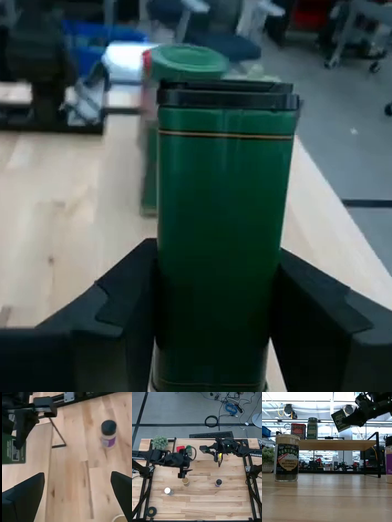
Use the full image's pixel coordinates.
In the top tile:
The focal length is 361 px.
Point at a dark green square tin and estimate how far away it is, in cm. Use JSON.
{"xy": [225, 215], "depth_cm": 8.1}
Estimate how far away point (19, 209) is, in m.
0.45
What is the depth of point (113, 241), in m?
0.23
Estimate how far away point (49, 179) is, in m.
0.50
